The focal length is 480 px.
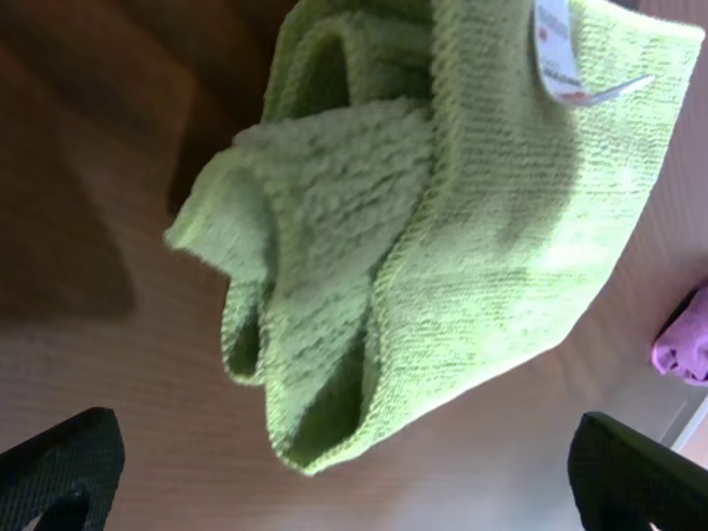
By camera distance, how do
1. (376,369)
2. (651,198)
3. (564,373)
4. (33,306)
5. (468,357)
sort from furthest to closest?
(564,373)
(651,198)
(468,357)
(376,369)
(33,306)

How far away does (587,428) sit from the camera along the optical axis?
0.090 meters

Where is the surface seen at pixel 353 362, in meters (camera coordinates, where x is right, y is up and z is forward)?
(0.000, -0.024, 0.121)

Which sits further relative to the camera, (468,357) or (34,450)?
(468,357)

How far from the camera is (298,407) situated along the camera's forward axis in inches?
4.85

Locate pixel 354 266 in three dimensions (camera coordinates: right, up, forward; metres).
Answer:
(0.000, 0.000, 0.091)

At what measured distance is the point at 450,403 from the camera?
24.7 centimetres

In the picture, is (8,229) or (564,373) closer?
(8,229)

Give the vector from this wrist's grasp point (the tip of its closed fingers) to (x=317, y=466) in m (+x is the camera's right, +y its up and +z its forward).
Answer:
(-0.006, -0.019, 0.031)

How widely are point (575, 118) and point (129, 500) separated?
0.532 feet

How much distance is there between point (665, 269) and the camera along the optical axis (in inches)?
15.24

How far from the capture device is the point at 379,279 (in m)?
0.100

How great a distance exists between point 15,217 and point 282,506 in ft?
0.498

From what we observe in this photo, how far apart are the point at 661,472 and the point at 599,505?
0.066 feet

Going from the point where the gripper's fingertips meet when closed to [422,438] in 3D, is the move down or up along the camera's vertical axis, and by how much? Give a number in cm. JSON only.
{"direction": "down", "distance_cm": 5.4}

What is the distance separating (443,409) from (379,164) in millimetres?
192

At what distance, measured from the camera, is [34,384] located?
0.106 meters

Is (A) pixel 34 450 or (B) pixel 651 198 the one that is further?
(B) pixel 651 198

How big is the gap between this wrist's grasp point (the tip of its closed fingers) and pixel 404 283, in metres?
0.035

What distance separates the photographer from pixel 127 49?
8.9 cm

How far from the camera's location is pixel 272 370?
11.1 centimetres

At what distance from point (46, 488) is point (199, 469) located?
0.283 feet

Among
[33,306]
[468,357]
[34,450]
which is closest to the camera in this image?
[34,450]

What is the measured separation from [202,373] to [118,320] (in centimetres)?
3.2

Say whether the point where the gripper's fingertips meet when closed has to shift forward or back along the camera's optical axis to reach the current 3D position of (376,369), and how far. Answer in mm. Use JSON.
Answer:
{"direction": "forward", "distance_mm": 23}

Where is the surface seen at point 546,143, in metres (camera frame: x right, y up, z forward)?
(0.043, 0.027, 0.108)

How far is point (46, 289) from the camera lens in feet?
0.323
